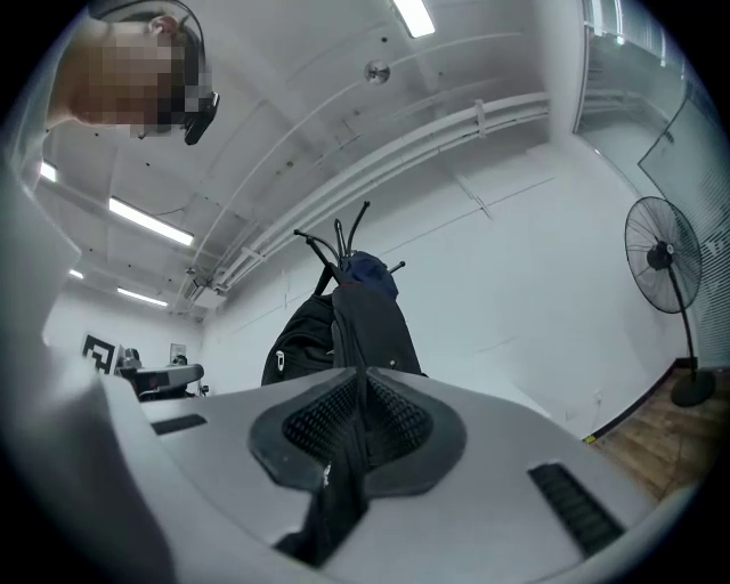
backpack (x, y): column 366, row 324
the spot at pixel column 249, row 229 / the spot at pixel column 398, row 184 distance (m): 2.1
